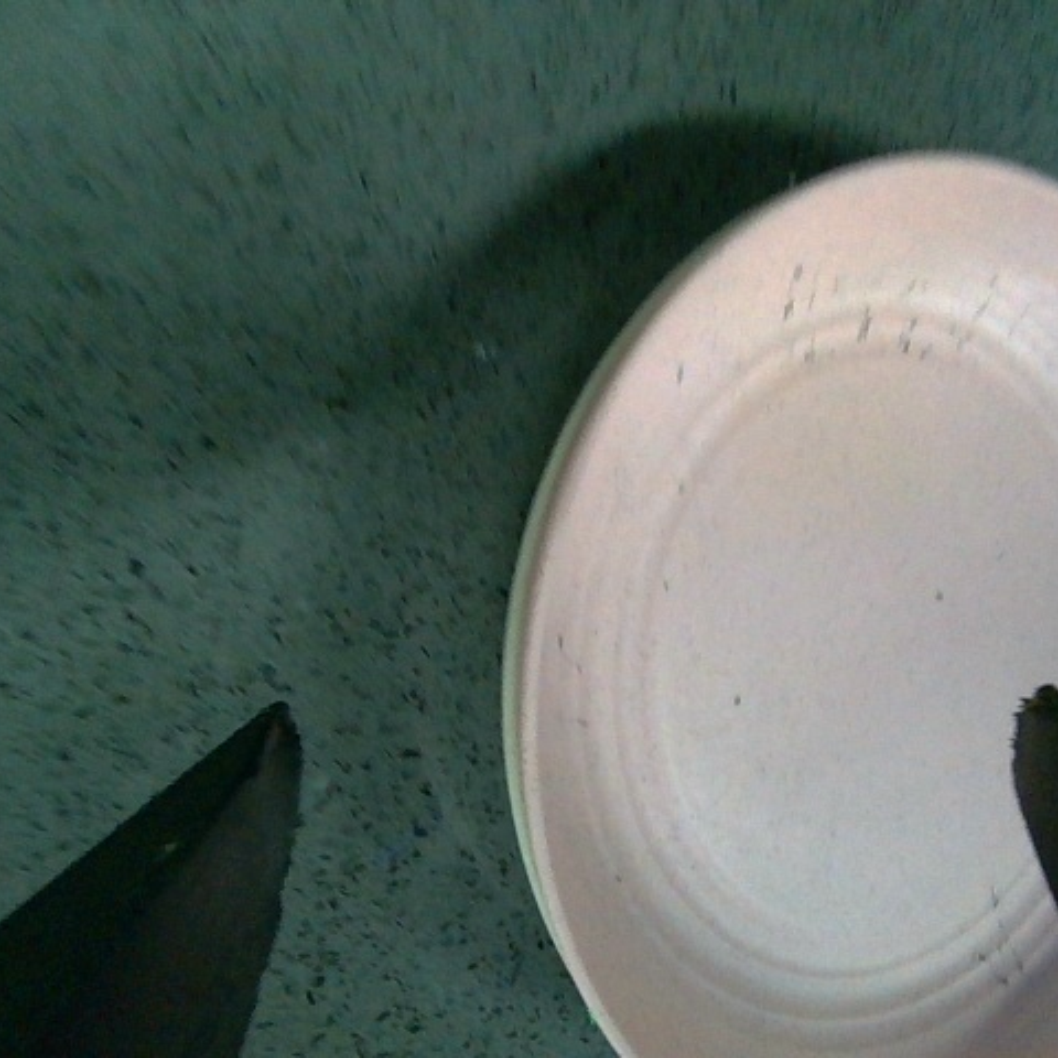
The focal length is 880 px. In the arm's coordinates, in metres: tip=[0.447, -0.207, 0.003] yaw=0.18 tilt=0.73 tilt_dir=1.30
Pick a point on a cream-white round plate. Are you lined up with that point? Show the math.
Cream-white round plate: pixel (523, 662)
Going straight down, the gripper lands at: (500, 698)
Error right in the picture ~ 0.003 m
Error up in the picture ~ 0.006 m
Picture right, in the arm's axes = (cos(yaw), sin(yaw)) = (cos(0.18), sin(0.18)) = (0.984, 0.179)
Picture up, in the arm's axes = (-sin(yaw), cos(yaw)) = (-0.179, 0.984)
Move = error right * picture right + error up * picture up = 0.003 * (0.984, 0.179) + 0.006 * (-0.179, 0.984) = (0.002, 0.006) m
Target = tip + move = (0.447, -0.207) + (0.002, 0.006) = (0.449, -0.201) m
Distance to move = sqrt(0.002**2 + 0.006**2) = 0.006 m
Lined up (within 0.02 m)? 0.006 < 0.02, so yes
